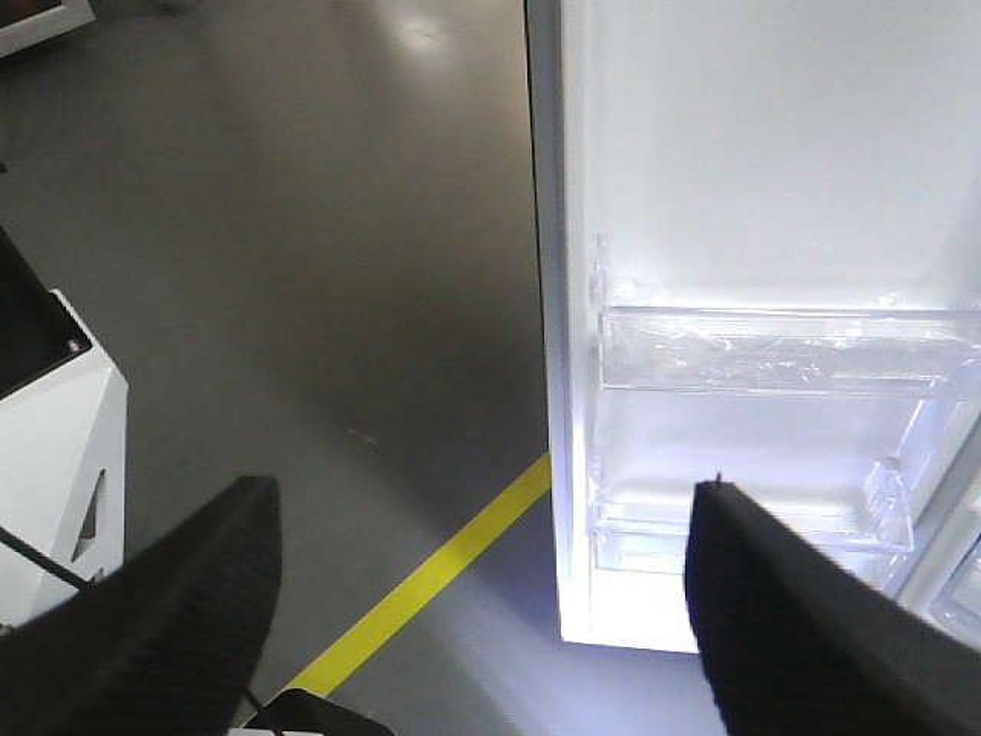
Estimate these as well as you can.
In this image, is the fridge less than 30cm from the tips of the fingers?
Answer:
No.
